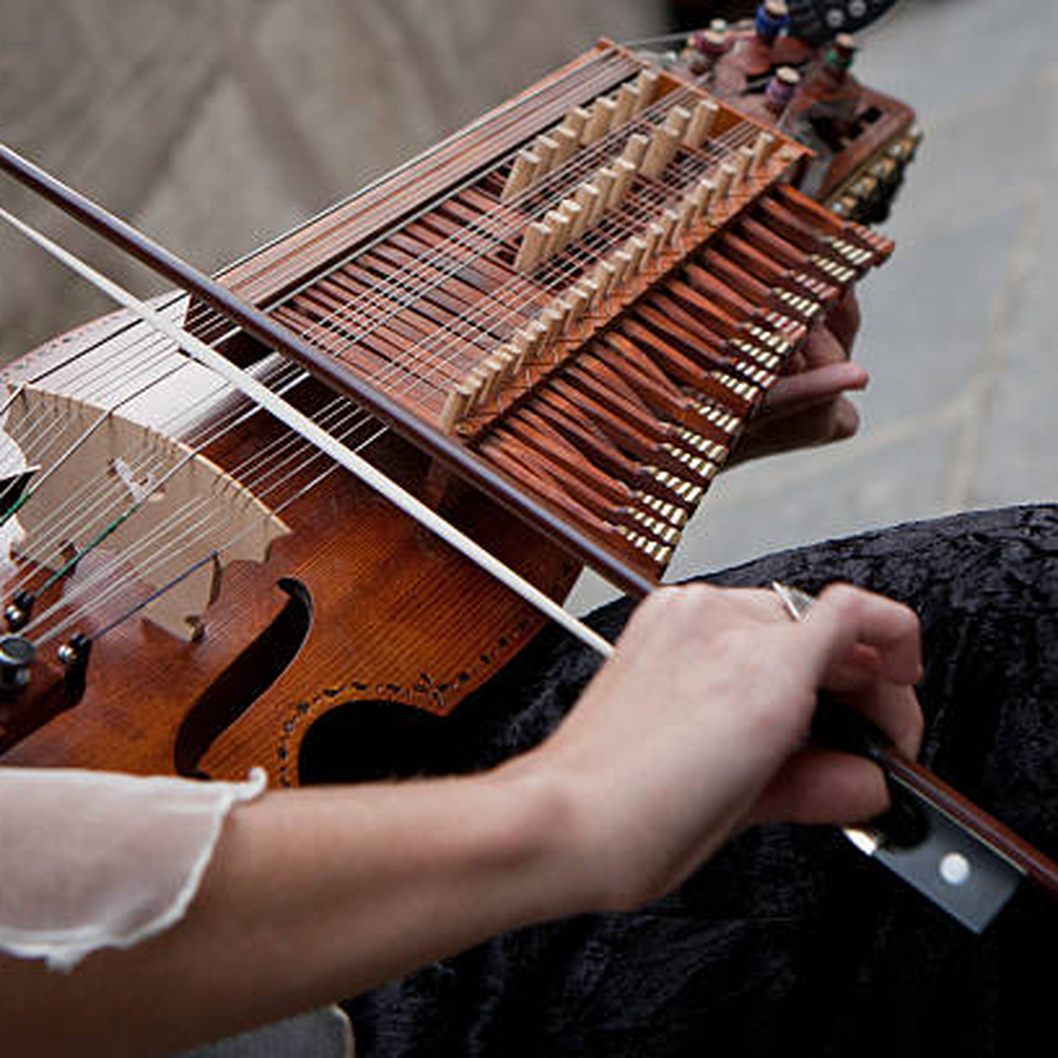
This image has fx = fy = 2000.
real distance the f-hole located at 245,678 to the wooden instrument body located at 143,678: 47 millimetres.
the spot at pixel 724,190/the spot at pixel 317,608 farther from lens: The spot at pixel 724,190.
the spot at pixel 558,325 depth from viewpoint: 925 millimetres.
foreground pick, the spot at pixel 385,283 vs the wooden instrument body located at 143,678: The wooden instrument body located at 143,678.
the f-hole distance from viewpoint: 832 millimetres.
